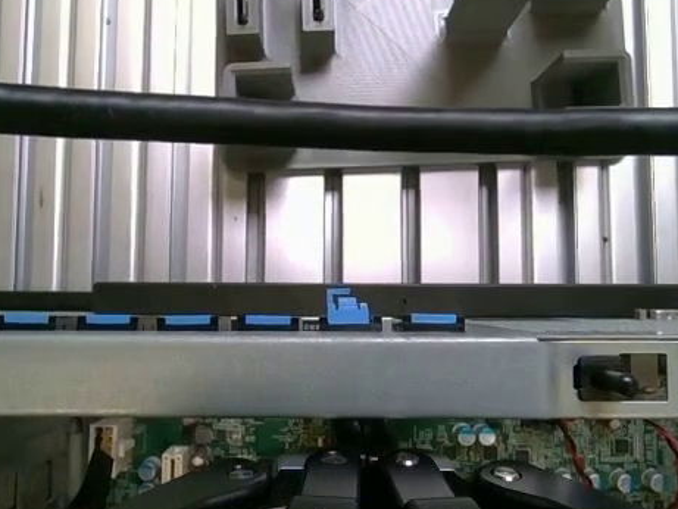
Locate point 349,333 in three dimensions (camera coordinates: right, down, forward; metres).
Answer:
(0.002, 0.018, 0.129)

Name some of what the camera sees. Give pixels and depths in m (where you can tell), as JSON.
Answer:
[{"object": "blue clip", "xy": [347, 309], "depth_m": 0.154}, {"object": "black cable", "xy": [313, 127]}]

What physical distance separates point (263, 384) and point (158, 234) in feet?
0.626

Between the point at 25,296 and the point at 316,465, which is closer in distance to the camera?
the point at 316,465

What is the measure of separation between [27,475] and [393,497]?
17.0 centimetres

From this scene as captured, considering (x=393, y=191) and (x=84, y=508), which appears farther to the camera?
(x=393, y=191)

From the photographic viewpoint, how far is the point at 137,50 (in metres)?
0.298

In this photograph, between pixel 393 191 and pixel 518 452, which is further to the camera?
pixel 393 191

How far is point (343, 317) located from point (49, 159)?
0.713 feet

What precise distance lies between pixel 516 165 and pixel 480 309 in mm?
81

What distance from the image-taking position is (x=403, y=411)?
0.120 meters

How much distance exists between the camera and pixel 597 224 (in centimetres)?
30.1

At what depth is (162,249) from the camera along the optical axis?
0.948 ft

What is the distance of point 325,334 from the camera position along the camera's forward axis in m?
0.124

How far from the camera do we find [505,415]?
12.1 cm

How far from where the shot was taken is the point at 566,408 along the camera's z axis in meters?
0.122

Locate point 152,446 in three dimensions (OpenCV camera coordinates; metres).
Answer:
(-0.087, 0.090, 0.264)

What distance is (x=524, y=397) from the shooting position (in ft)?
0.397
